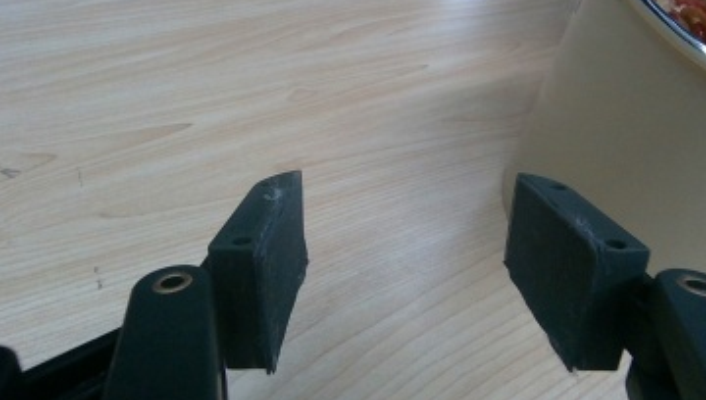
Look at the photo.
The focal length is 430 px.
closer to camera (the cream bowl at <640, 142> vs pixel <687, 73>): pixel <687, 73>
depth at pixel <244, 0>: 14in
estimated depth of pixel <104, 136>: 10in
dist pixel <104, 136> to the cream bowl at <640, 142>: 10in
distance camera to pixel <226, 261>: 3in
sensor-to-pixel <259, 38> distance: 13in
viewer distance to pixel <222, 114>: 11in
